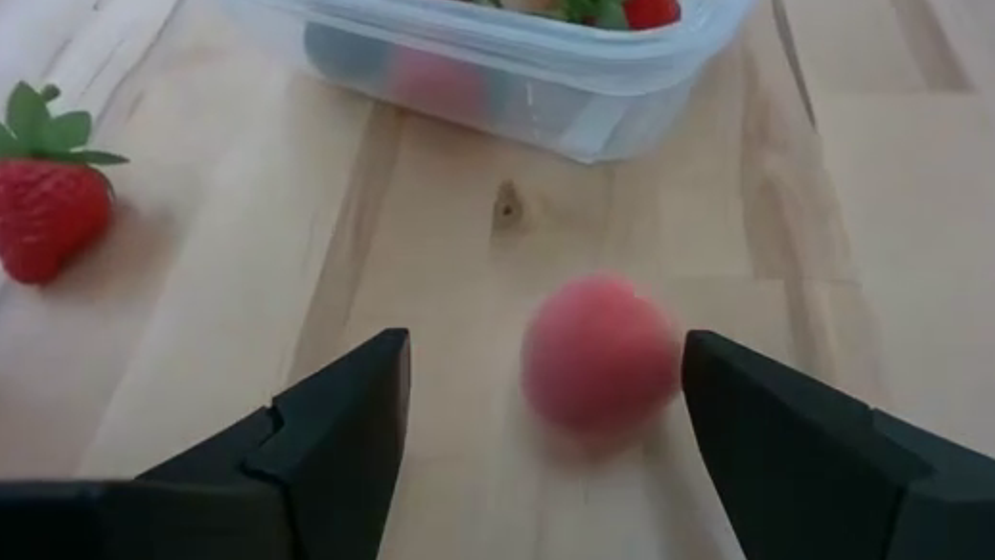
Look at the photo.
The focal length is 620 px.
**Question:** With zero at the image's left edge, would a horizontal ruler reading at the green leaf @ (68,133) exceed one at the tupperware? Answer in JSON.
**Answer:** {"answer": "no"}

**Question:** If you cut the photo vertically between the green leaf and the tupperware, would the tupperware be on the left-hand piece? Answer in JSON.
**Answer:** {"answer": "no"}

